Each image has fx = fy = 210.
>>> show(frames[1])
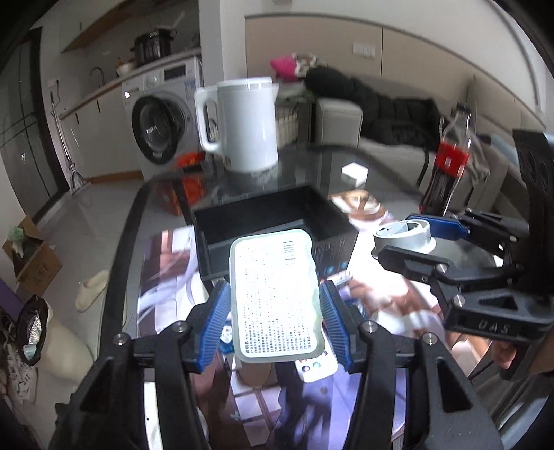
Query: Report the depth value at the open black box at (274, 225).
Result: Measured from the camera, the open black box at (274, 225) is 330mm away.
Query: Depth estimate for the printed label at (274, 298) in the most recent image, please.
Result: The camera depth at the printed label at (274, 298) in the most recent image is 115mm.
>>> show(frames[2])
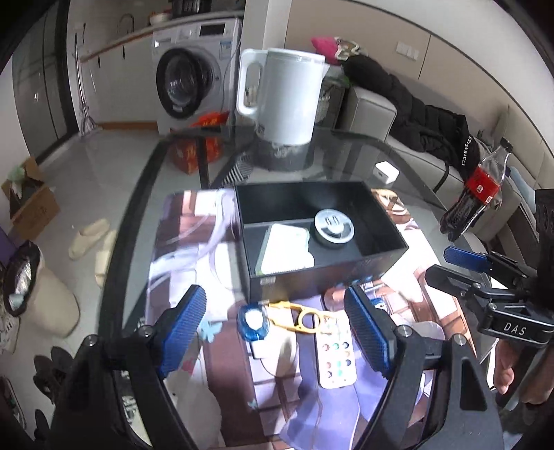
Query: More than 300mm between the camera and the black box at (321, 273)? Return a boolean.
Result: False
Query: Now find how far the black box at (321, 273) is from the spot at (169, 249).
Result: A string stretched from the spot at (169, 249) to the black box at (321, 273) would measure 188mm.
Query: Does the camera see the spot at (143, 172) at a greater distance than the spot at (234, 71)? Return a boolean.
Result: False
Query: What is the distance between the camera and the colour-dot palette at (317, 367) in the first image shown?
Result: The colour-dot palette at (317, 367) in the first image shown has a depth from the camera of 177mm.
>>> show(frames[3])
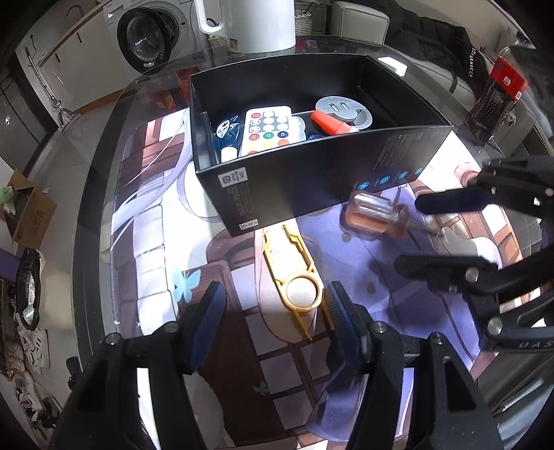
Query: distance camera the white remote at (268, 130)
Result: The distance between the lens and the white remote at (268, 130) is 156mm.
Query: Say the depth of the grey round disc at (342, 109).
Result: The grey round disc at (342, 109) is at a depth of 179mm.
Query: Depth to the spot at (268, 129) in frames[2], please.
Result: Relative to the camera, the spot at (268, 129) in frames[2] sits at a depth of 453mm.
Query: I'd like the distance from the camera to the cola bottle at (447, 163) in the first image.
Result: The range from the camera to the cola bottle at (447, 163) in the first image is 260mm.
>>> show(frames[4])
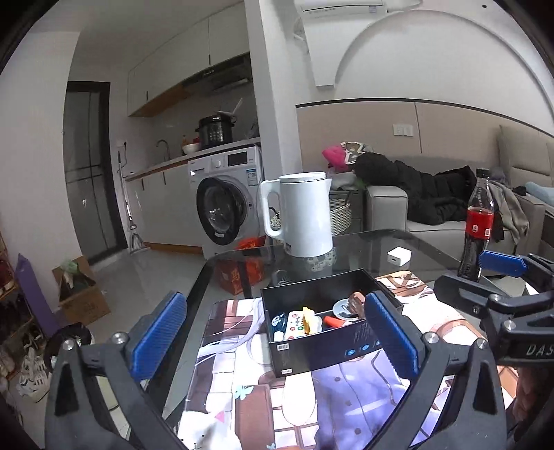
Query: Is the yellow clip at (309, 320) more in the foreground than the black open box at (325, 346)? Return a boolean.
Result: False
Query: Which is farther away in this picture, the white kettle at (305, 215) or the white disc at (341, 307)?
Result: Between the white kettle at (305, 215) and the white disc at (341, 307), the object deeper in the scene is the white kettle.
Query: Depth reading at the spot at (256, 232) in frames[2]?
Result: The range from the camera to the spot at (256, 232) in frames[2] is 280mm.
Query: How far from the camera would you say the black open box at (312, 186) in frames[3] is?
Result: In camera coordinates, the black open box at (312, 186) in frames[3] has a depth of 123mm.
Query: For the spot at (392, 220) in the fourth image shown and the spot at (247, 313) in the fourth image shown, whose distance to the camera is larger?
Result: Of the spot at (392, 220) in the fourth image shown and the spot at (247, 313) in the fourth image shown, the camera is farther from the spot at (392, 220) in the fourth image shown.
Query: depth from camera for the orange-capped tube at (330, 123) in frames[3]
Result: The camera is separated from the orange-capped tube at (330, 123) in frames[3] by 160mm.
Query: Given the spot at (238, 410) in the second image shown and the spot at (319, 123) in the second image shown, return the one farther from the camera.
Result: Comparing the spot at (238, 410) in the second image shown with the spot at (319, 123) in the second image shown, the object at greater depth is the spot at (319, 123) in the second image shown.
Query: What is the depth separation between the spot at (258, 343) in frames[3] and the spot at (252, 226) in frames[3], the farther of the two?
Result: With the spot at (258, 343) in frames[3] set to zero depth, the spot at (252, 226) in frames[3] sits at 24mm.
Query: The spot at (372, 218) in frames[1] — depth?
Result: The estimated depth of the spot at (372, 218) in frames[1] from the camera is 356mm.
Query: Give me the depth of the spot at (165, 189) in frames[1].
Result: The depth of the spot at (165, 189) in frames[1] is 478mm.
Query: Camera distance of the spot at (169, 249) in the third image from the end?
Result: The distance between the lens and the spot at (169, 249) in the third image from the end is 248mm.
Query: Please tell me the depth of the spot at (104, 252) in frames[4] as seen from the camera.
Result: The camera is separated from the spot at (104, 252) in frames[4] by 1786mm.
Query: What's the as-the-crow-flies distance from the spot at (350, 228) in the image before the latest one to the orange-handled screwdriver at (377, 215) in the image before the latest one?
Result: The vector from the spot at (350, 228) in the image before the latest one to the orange-handled screwdriver at (377, 215) in the image before the latest one has a length of 24mm.
